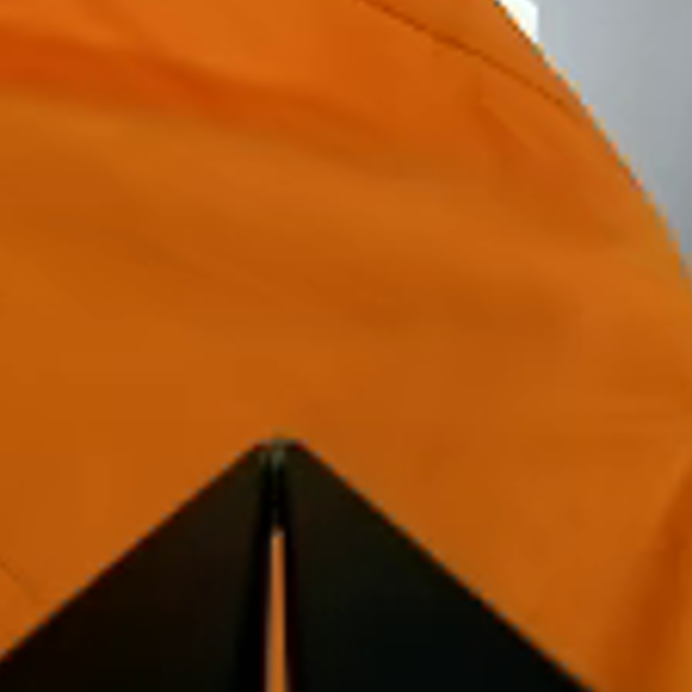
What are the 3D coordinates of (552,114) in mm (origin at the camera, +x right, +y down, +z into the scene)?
(56, -63, 403)

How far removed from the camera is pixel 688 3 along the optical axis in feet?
1.411

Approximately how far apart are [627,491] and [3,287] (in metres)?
0.179

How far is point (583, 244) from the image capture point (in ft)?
1.314

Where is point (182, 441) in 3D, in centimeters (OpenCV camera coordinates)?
(-3.9, 2.3, 35.6)

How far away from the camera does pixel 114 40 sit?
13.96 inches

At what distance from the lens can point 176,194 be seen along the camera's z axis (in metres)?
0.350

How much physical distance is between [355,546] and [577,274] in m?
0.266

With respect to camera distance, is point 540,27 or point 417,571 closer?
point 417,571

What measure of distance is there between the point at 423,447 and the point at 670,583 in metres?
0.082

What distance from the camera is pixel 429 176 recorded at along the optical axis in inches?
15.12

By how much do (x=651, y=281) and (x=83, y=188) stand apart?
0.521 feet

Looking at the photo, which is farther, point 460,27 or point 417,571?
point 460,27

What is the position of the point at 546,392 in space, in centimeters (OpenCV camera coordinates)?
(5.3, 1.2, 39.8)

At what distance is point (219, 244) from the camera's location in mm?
355

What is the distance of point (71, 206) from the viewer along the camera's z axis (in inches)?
13.51

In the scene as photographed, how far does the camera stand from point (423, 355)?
38.3cm

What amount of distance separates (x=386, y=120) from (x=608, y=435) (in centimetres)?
10.5

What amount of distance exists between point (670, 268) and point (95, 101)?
6.48 inches

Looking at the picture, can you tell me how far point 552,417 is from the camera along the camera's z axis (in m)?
0.400
